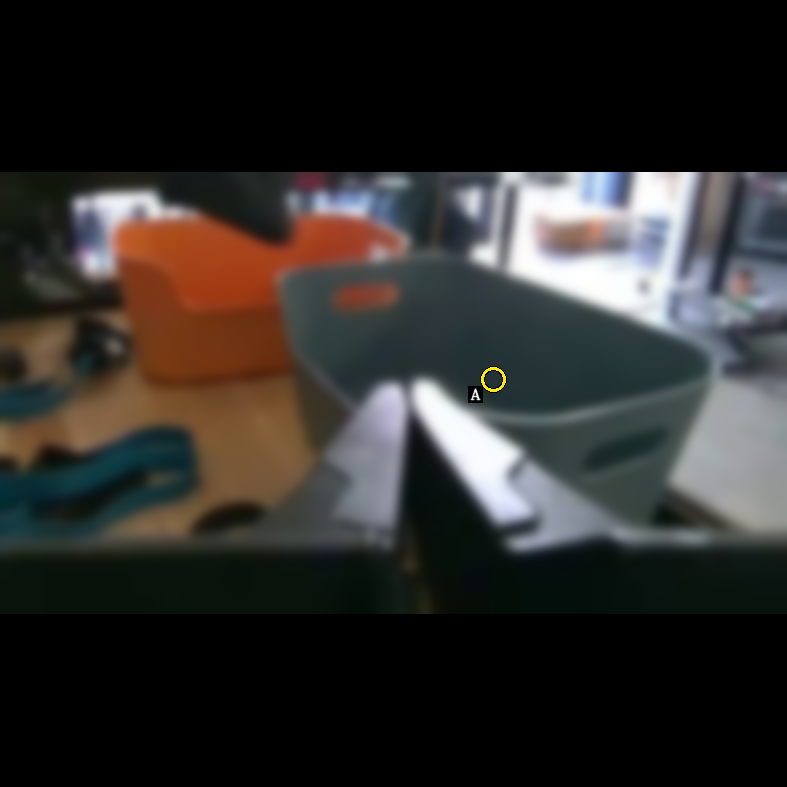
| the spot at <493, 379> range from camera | 50.0 centimetres |
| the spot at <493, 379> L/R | right |
